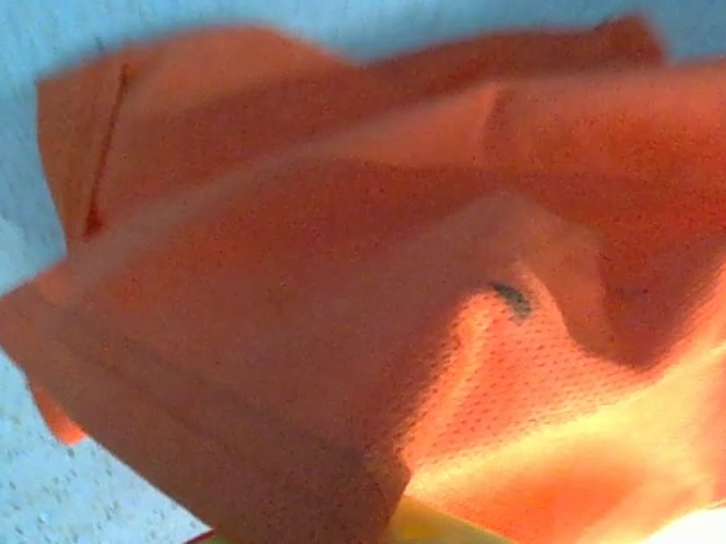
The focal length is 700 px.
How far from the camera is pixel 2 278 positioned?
28.4cm

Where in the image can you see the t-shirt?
(315, 457)

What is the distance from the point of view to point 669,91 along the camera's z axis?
223 millimetres

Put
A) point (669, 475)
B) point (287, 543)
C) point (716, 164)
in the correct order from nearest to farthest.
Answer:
1. point (287, 543)
2. point (669, 475)
3. point (716, 164)

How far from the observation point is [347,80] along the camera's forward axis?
0.955ft

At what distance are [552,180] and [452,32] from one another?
4.56 inches

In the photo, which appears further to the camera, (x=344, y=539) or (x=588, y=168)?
(x=588, y=168)

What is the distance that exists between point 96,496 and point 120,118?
154 mm

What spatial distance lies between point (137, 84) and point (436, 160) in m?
0.133

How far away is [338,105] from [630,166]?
118 millimetres

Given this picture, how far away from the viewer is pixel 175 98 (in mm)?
281

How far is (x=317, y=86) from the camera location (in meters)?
0.288

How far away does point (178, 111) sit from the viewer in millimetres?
279

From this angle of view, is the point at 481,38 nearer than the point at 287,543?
No

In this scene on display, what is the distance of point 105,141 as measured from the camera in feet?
0.904

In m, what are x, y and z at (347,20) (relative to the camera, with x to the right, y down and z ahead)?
(-0.007, -0.111, 0.306)

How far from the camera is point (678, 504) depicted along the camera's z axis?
18.1 centimetres

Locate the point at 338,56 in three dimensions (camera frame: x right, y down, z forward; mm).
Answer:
(-10, -94, 301)
